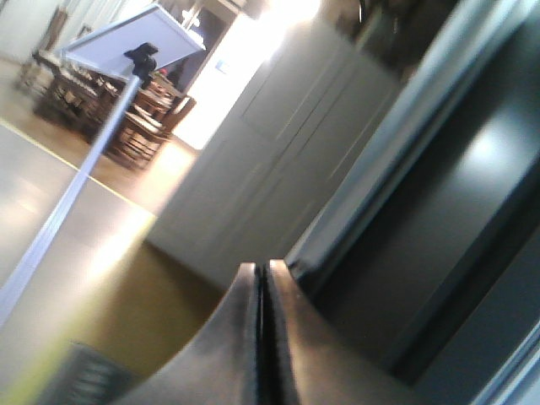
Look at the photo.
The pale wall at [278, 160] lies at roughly 2.42 metres from the camera.
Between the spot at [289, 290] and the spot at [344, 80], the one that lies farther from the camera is the spot at [344, 80].
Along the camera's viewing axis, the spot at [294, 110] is 2.34 metres out.
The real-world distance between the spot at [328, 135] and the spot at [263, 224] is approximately 0.63 metres.
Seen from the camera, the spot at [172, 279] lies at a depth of 2.29 metres.
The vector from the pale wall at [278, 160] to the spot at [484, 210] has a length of 2.15 metres.
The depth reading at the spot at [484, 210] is 0.27 metres.
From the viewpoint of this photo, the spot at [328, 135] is 2.33 metres away.
